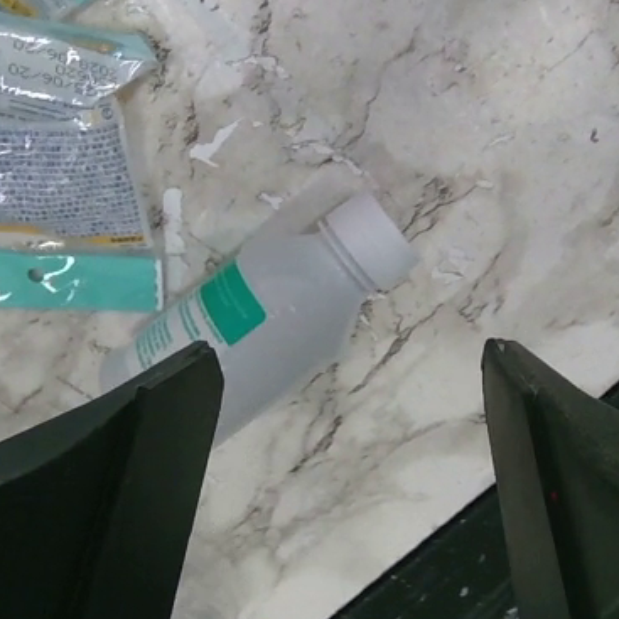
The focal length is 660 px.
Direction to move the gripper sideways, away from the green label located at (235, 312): right.
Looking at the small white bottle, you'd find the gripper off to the right in this shot.
